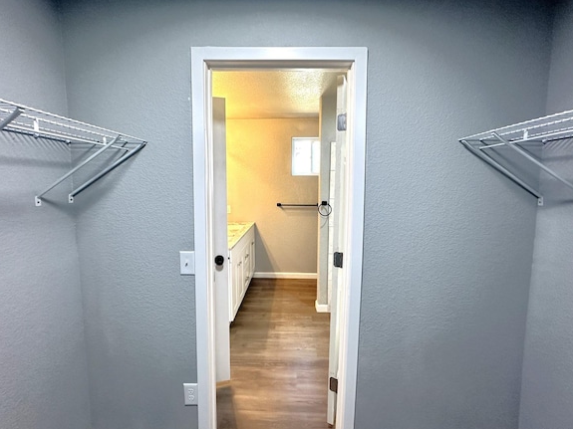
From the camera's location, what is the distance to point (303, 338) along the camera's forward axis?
8.02 ft

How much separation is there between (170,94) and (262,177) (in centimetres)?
270

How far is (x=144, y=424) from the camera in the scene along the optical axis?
1.38 meters

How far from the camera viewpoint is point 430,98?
45.3 inches

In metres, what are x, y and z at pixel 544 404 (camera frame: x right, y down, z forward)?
(1.19, 0.88, 1.20)

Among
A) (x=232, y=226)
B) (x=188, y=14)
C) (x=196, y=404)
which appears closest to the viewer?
(x=188, y=14)

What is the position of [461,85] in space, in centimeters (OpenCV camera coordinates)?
(81, -60, 114)

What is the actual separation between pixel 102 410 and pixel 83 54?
6.01 ft

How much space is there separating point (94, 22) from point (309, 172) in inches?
117

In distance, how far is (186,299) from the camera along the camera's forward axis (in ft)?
4.23

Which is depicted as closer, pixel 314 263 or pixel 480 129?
pixel 480 129

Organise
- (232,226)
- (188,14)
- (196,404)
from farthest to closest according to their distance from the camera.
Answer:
(232,226) → (196,404) → (188,14)

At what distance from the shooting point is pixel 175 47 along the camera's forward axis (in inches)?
44.9

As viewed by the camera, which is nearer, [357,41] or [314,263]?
[357,41]

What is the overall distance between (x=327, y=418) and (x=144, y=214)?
5.41ft

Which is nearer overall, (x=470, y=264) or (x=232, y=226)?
(x=470, y=264)

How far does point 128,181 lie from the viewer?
1.22 m

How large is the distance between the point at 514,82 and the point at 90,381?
8.49ft

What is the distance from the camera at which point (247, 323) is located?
2682mm

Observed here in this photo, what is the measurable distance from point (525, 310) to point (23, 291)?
227 centimetres

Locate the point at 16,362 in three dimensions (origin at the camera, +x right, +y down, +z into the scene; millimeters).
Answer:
(-1067, 583, 998)

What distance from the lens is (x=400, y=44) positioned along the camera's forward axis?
3.67 ft

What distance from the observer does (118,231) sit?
4.11 feet
